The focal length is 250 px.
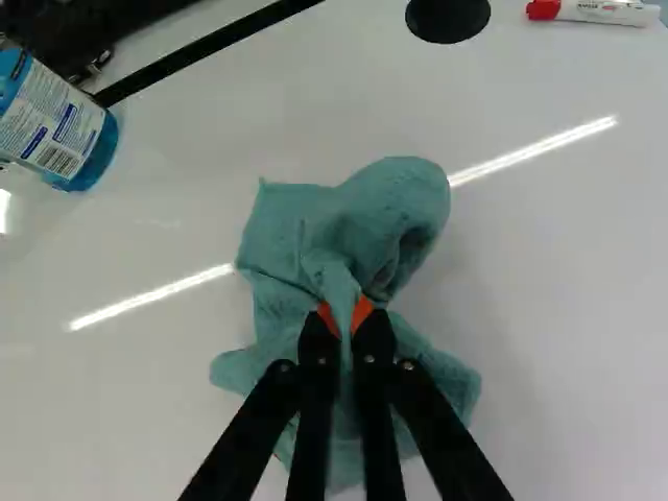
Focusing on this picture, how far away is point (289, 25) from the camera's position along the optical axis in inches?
11.84

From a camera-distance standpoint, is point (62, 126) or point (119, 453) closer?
point (119, 453)

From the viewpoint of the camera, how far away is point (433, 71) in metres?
0.26

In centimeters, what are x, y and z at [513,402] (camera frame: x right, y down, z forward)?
(12.6, 10.6, 18.3)

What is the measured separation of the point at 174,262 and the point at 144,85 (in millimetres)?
256

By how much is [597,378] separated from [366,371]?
7.54 inches

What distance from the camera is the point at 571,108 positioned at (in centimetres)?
22.5

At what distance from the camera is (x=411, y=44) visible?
0.877 ft

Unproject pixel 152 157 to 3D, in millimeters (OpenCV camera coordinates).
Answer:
(-223, -121, 288)

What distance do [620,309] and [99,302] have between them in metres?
0.47

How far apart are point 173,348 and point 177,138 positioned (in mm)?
235

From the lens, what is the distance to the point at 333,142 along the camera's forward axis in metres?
0.26

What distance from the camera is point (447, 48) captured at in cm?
25.9

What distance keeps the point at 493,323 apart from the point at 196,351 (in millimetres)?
259

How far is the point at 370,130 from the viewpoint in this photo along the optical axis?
0.25m

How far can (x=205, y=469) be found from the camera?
0.08m

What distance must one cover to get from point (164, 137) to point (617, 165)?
462 mm

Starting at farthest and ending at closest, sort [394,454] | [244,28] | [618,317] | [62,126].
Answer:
1. [244,28]
2. [62,126]
3. [618,317]
4. [394,454]

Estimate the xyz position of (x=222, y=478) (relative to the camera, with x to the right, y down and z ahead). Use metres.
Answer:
(-0.040, 0.071, 0.080)

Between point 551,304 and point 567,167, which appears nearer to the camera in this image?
point 551,304

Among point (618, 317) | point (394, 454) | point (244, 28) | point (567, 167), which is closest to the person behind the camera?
point (394, 454)

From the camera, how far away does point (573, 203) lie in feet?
0.68

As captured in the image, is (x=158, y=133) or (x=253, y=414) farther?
(x=158, y=133)
